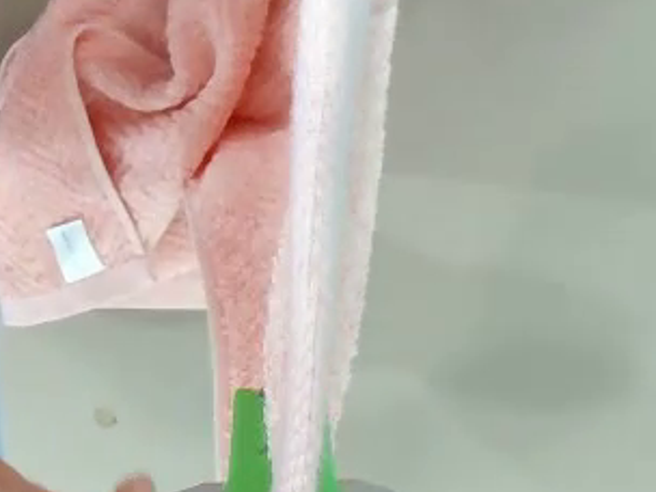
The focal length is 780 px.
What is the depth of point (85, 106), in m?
0.481
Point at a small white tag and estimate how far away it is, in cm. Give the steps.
Pixel: (67, 249)
Endpoints: (64, 222), (85, 278)
Apparent span = √((85 - 64)² + (278 - 222)²) = 60 px
Real span ≈ 4.4 cm
Distance from the camera = focal length · real span / apparent span = 780 · 4.4 / 60 = 57.2 cm
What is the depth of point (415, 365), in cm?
51.4
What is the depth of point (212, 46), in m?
0.429
